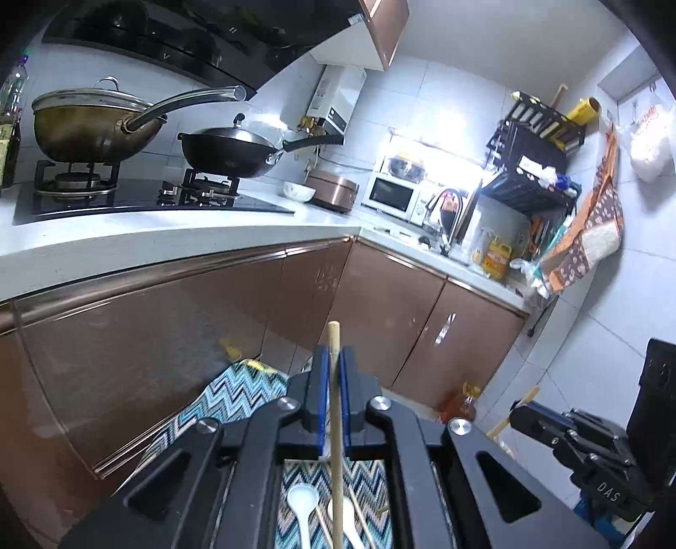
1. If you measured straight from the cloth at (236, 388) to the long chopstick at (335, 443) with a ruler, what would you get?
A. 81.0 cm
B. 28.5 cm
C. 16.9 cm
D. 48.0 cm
D
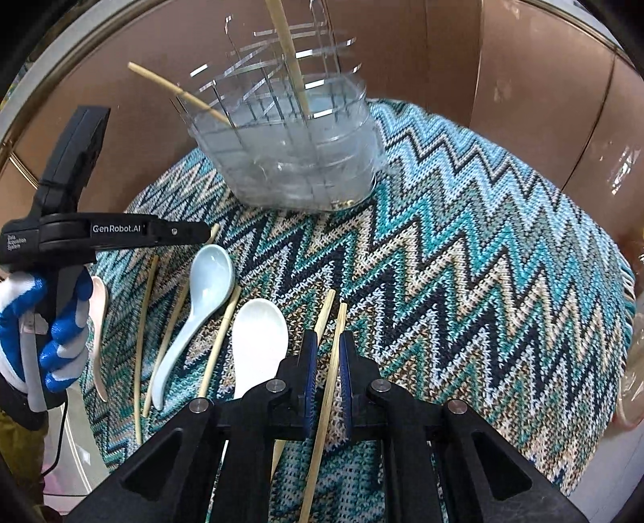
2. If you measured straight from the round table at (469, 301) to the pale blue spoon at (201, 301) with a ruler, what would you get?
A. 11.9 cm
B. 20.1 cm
B
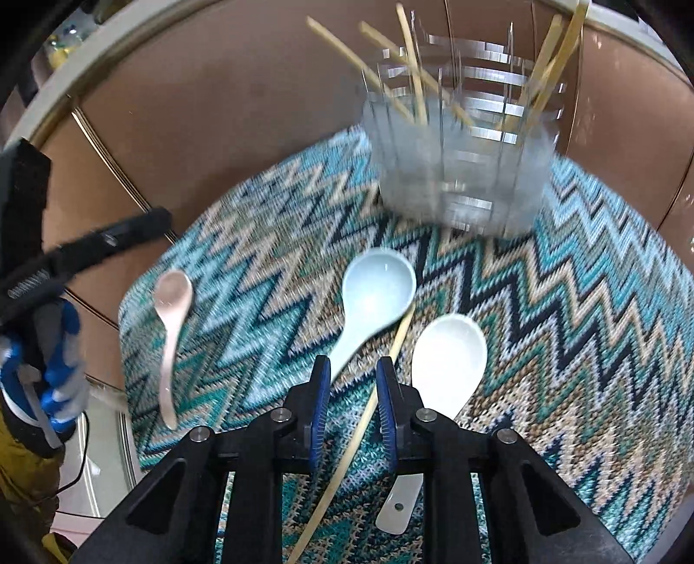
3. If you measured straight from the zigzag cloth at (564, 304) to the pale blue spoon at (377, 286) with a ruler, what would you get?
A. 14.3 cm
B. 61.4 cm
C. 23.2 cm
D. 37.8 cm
A
